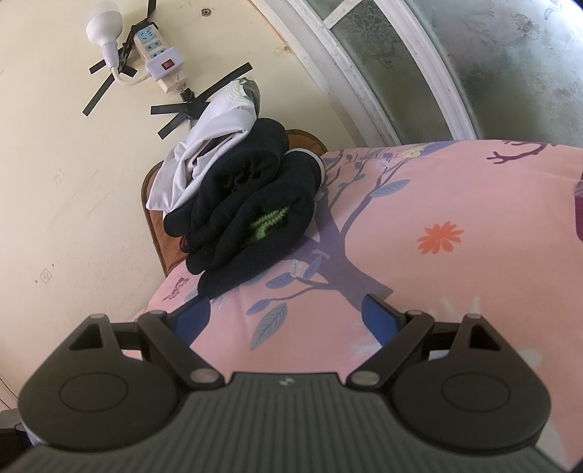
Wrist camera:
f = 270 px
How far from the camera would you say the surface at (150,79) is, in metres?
~0.365m
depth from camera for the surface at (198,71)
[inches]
~15.6in
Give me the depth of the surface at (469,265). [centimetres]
~11.8cm
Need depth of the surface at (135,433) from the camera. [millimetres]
~37mm
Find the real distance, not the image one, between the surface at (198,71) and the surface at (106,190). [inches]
~10.6in
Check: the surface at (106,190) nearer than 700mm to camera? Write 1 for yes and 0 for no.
1
